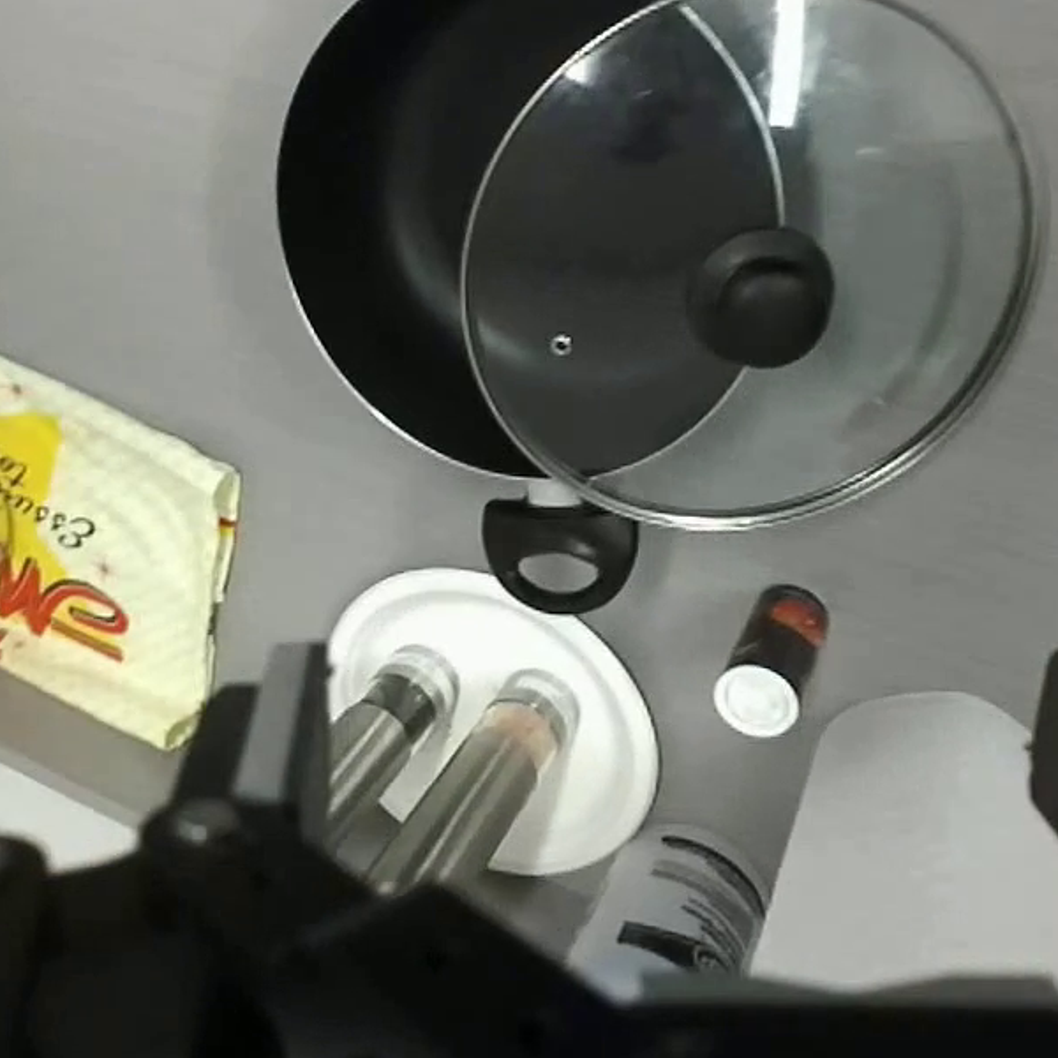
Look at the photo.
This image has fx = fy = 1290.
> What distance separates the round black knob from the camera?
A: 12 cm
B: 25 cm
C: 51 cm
C
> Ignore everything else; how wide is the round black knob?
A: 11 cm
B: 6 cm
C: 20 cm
B
